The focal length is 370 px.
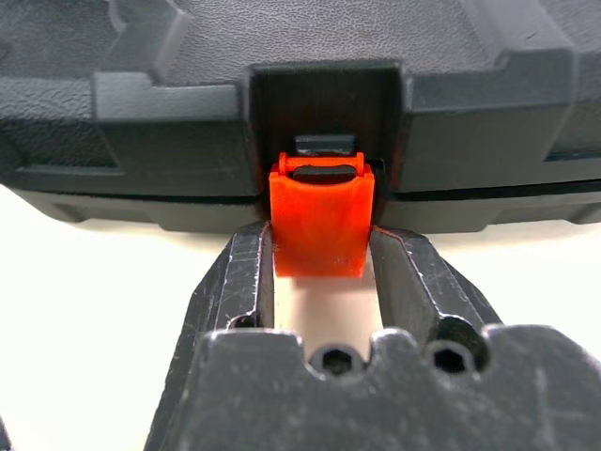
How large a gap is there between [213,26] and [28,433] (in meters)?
0.124

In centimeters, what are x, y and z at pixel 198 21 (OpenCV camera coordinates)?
(-2.7, -5.5, 10.1)

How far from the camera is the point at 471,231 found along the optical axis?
126 mm

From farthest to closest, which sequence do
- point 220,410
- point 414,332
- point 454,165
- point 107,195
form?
1. point 107,195
2. point 454,165
3. point 414,332
4. point 220,410

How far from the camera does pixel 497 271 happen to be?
0.121 metres

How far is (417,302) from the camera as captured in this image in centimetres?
7.0

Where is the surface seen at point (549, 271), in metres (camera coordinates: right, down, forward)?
(0.081, 0.015, 0.120)

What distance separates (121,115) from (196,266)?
5.6 centimetres

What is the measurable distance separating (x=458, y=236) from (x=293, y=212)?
0.063 m

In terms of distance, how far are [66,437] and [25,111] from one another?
0.088m

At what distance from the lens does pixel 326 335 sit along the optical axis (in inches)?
4.37

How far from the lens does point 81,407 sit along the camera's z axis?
107 millimetres

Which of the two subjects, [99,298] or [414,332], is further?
[99,298]

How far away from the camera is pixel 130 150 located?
9.2 centimetres

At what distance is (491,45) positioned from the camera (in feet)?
0.274

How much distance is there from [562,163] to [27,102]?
0.132 meters

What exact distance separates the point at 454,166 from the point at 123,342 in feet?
0.357

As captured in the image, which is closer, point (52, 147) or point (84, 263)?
point (52, 147)

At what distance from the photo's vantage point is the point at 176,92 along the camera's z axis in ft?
0.277

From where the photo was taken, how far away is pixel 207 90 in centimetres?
8.4

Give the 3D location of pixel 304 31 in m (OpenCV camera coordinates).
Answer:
(0.002, -0.049, 0.095)

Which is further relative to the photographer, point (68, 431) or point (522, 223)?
point (522, 223)

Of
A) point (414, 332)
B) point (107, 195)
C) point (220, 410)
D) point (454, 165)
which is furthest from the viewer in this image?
point (107, 195)
